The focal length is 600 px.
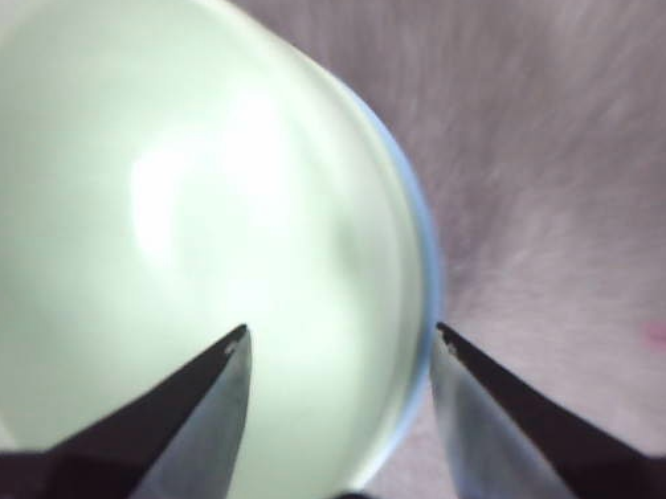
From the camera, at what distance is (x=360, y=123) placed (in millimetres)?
180

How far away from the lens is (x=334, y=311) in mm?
195

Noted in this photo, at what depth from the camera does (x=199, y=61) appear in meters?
0.186

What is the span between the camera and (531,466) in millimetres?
83

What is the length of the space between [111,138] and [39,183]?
2.7 cm

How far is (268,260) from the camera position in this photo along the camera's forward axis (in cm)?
20.5

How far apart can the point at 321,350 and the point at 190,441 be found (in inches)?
4.12

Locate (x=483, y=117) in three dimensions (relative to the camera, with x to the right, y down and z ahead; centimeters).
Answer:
(4.9, -4.3, 19.3)

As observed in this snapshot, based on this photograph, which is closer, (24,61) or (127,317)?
(24,61)

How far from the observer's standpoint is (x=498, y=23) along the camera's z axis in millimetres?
190

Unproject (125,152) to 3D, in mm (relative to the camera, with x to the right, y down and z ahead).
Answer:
(-70, -33, 203)

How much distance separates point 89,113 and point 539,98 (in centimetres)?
14.4

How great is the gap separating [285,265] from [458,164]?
67 millimetres

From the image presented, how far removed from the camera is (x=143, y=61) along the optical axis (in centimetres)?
18.6

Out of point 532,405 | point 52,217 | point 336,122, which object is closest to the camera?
point 532,405

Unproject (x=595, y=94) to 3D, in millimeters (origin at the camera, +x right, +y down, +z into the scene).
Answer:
(81, -48, 181)

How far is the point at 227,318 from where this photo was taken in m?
0.212

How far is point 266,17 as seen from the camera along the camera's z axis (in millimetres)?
218

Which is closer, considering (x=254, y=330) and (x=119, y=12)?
(x=119, y=12)

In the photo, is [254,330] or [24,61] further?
[254,330]

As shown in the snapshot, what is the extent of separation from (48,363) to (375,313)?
0.343 feet

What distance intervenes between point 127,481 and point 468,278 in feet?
0.467

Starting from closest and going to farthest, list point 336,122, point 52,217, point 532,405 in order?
1. point 532,405
2. point 336,122
3. point 52,217
